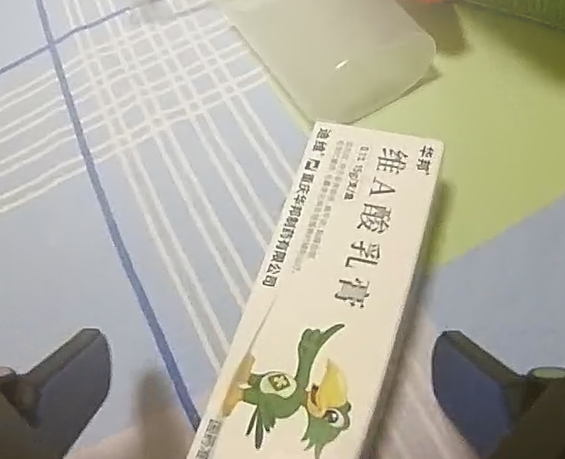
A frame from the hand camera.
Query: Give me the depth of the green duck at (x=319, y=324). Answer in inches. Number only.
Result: 6.2
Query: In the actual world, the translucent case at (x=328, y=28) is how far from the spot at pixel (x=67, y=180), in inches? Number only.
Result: 4.3
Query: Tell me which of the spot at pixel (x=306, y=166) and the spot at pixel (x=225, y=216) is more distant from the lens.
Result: spot at pixel (x=225, y=216)
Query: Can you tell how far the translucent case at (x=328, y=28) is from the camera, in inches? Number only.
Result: 8.9
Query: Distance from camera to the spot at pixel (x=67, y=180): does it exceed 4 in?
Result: Yes
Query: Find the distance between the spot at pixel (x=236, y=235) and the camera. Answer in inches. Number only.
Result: 8.1
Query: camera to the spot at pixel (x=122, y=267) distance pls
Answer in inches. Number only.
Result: 8.2
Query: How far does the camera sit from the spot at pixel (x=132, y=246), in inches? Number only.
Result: 8.3
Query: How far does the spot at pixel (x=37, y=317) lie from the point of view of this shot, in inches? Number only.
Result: 8.0
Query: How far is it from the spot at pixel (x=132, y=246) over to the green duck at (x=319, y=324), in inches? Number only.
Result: 3.2
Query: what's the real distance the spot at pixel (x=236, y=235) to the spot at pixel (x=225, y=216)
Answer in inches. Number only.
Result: 0.3
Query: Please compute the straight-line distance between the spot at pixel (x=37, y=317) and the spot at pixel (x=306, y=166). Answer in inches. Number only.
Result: 4.0
